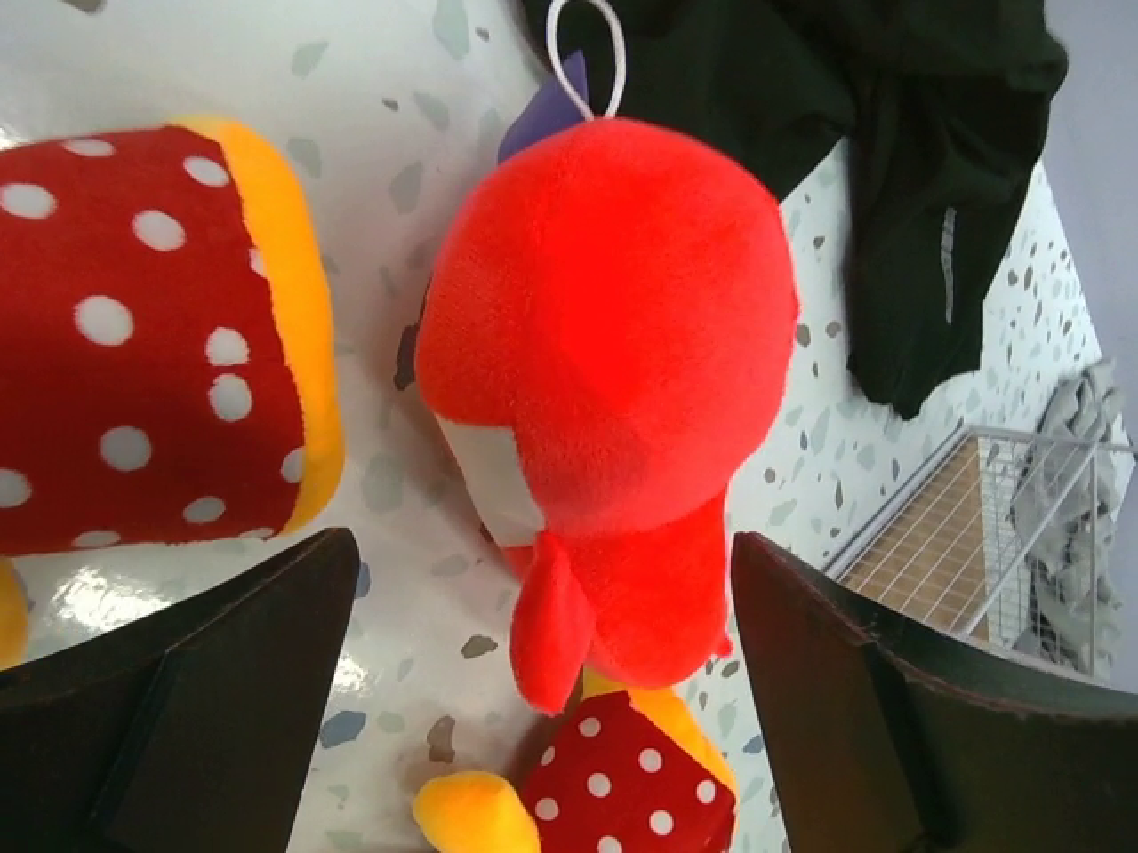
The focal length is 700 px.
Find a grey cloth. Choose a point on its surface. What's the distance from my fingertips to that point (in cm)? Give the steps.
Where the fingertips would meet: pixel (541, 546), depth ≈ 14.8 cm
Grey cloth: pixel (1069, 555), depth ≈ 61.1 cm
Forward = object depth - fingertip depth = 61.1 - 14.8 = 46.3 cm
Right of the fingertips ≈ 44.4 cm
Down from the fingertips ≈ 8.5 cm
Total distance = √(forward² + right² + down²) = √(46.3² + 44.4² + 8.5²) = 64.7 cm
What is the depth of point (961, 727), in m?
0.06
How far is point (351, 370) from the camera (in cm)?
21.0
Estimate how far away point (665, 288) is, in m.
0.15
